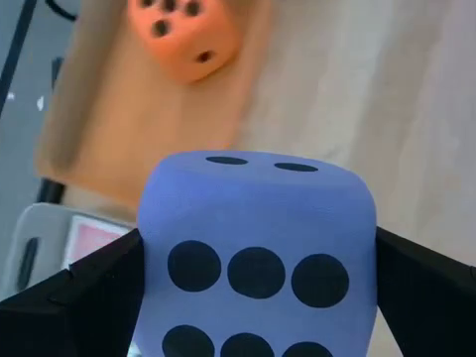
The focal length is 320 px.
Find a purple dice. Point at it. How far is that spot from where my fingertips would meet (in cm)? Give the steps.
Where the fingertips would meet: pixel (255, 237), depth ≈ 11.0 cm
Purple dice: pixel (253, 249), depth ≈ 8.9 cm
Ahead = object depth − fingertip depth = 8.9 − 11.0 = -2.1 cm
Right of the fingertips ≈ -0.2 cm
Down from the fingertips ≈ 0.0 cm
Total distance = √(ahead² + right² + down²) = √((-2.1)² + (-0.2)² + 0.0²) = 2.1 cm
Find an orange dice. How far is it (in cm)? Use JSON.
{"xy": [181, 35], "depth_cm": 27.9}
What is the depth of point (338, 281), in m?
0.09
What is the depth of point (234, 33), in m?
0.31
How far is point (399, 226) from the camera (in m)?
0.30
